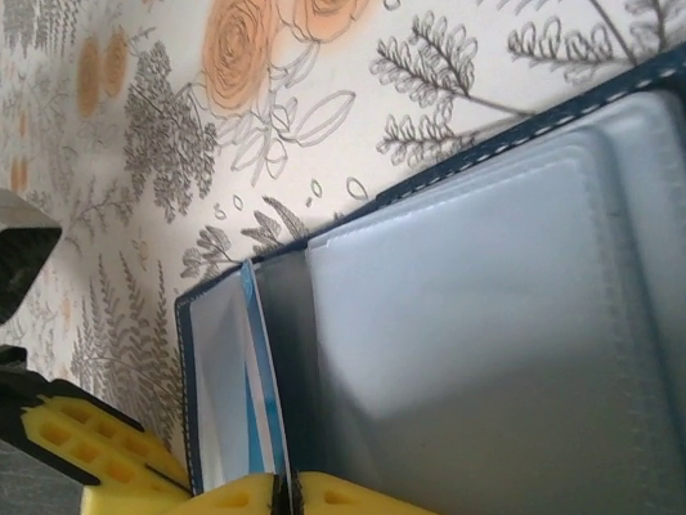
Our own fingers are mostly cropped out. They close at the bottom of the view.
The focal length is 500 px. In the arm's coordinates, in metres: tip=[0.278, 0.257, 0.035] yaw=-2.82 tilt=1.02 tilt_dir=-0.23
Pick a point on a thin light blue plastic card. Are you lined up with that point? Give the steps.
Thin light blue plastic card: at (261, 370)
Spot straight below the gripper: (364, 475)
Offset right in the picture ≈ -0.019 m
Offset up in the picture ≈ 0.022 m
Picture right, in the arm's axes = (cos(yaw), sin(yaw)) = (cos(-2.82), sin(-2.82)) = (-0.949, -0.316)
Picture up, in the arm's axes = (-sin(yaw), cos(yaw)) = (0.316, -0.949)
Move = offset right × picture right + offset up × picture up = -0.019 × (-0.949, -0.316) + 0.022 × (0.316, -0.949) = (0.025, -0.015) m
Target = tip + move = (0.278, 0.257) + (0.025, -0.015) = (0.303, 0.242) m
Distance to move = √(0.025² + (-0.015)²) = 0.029 m
Lined up (within 0.02 m)? 0.029 ≥ 0.02, so no
